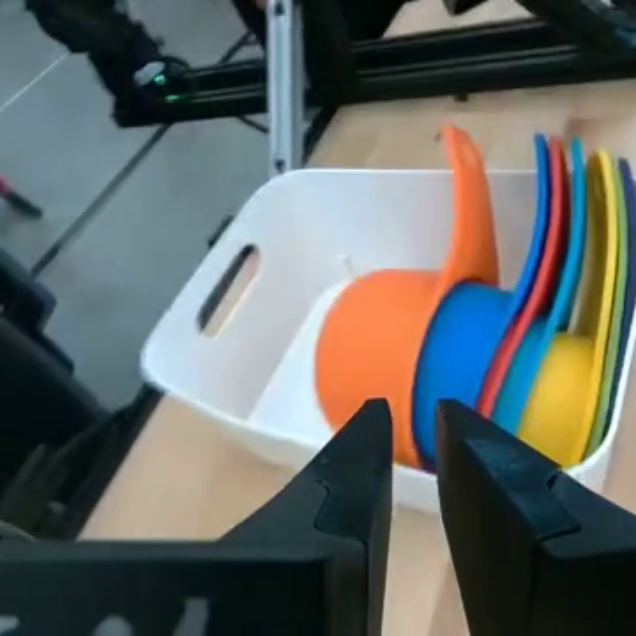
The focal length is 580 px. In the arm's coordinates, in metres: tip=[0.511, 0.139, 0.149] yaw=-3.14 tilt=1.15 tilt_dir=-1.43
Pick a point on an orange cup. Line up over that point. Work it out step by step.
Orange cup: at (373, 359)
Where the gripper would land: below the picture
Error right in the picture ~ -0.029 m
Error up in the picture ~ 0.078 m
Picture right, in the arm's axes = (cos(yaw), sin(yaw)) = (cos(-3.14), sin(-3.14)) = (-1.000, -0.002)
Picture up, in the arm's axes = (-sin(yaw), cos(yaw)) = (0.002, -1.000)
Move = error right * picture right + error up * picture up = -0.029 * (-1.000, -0.002) + 0.078 * (0.002, -1.000) = (0.029, -0.078) m
New position = tip + move = (0.511, 0.139) + (0.029, -0.078) = (0.540, 0.061) m
Distance to move = sqrt(0.029**2 + (-0.078)**2) = 0.083 m
Lined up to begin with (within 0.02 m)? 0.083 >= 0.02, so no
